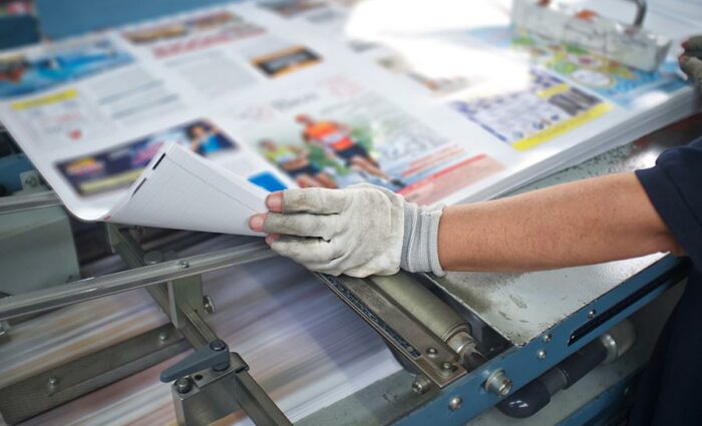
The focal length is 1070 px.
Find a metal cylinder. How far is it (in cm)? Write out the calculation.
Pixel: (432, 315)
Edges: (371, 277), (483, 359)
Span in pixels = sqrt((483 - 371)**2 + (359 - 277)**2) = 139 px
True span ~ 14.4 cm
Distance from the camera = focal length * true span / span in pixels = 1070 * 14.4 / 139 = 110.8 cm
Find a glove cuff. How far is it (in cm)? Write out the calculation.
Pixel: (421, 239)
Edges: (421, 205), (421, 271)
Span in pixels = 271 - 205 = 66 px
True span ~ 7.0 cm
Distance from the camera = focal length * true span / span in pixels = 1070 * 7.0 / 66 = 113.5 cm
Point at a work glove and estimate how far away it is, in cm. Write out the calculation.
Pixel: (352, 230)
Edges: (252, 220), (436, 240)
Span in pixels = sqrt((436 - 252)**2 + (240 - 220)**2) = 185 px
True span ~ 19.6 cm
Distance from the camera = focal length * true span / span in pixels = 1070 * 19.6 / 185 = 113.4 cm
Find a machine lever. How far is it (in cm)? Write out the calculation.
Pixel: (200, 361)
Edges: (160, 377), (228, 350)
Span in pixels = sqrt((228 - 160)**2 + (377 - 350)**2) = 73 px
True span ~ 7.2 cm
Distance from the camera = focal length * true span / span in pixels = 1070 * 7.2 / 73 = 105.5 cm
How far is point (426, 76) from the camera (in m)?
1.582
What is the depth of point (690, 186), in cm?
104.4
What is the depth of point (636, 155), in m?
1.377
